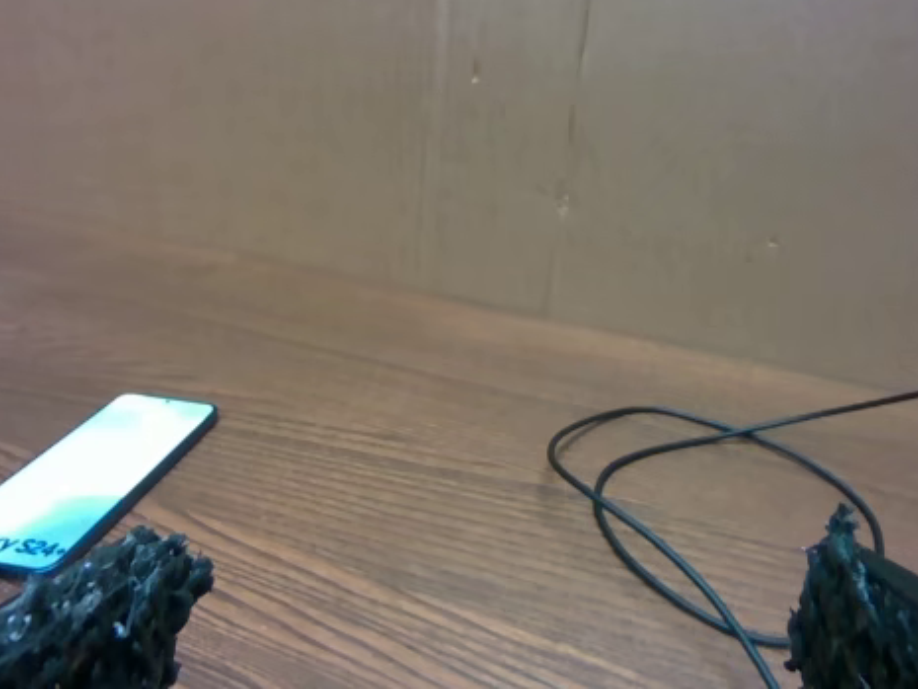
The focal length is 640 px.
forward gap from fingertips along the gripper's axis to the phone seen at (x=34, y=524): 19 centimeters.
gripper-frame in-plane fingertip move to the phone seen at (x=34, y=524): 25 centimeters left and 16 centimeters down.
